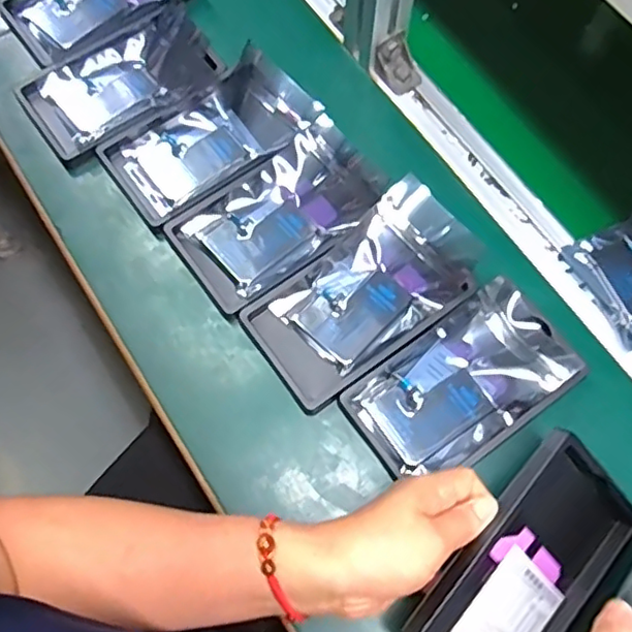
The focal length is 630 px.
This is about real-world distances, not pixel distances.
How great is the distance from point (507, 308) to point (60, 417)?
104.6 centimetres

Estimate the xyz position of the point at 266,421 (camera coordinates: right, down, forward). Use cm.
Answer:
(-3.5, 7.6, 45.4)

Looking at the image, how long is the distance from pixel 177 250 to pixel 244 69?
16.8 cm

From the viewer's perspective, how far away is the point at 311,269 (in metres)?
0.483

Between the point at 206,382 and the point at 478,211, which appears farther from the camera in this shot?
the point at 478,211

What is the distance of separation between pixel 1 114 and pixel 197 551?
1.301 feet

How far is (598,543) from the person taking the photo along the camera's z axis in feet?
1.358

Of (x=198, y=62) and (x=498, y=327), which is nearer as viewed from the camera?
(x=498, y=327)

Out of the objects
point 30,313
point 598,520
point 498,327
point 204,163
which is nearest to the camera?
point 598,520

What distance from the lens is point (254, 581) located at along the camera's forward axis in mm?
346

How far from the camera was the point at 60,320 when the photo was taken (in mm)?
1273

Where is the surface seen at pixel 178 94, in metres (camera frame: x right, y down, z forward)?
(-0.116, -0.187, 0.532)

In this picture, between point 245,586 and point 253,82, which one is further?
point 253,82

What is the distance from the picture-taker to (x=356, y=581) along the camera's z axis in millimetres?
339

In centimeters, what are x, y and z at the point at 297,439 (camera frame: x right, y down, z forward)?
(-1.3, 8.8, 44.9)

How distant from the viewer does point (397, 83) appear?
0.550 meters

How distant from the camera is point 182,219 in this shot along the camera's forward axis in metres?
0.497

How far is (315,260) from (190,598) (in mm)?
250

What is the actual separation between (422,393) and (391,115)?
0.255m

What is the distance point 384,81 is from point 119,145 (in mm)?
233

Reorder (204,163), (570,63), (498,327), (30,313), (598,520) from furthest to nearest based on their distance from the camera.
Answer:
(30,313) > (570,63) > (204,163) > (498,327) > (598,520)

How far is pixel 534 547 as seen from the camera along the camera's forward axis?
39.5cm

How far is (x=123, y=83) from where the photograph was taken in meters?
0.543
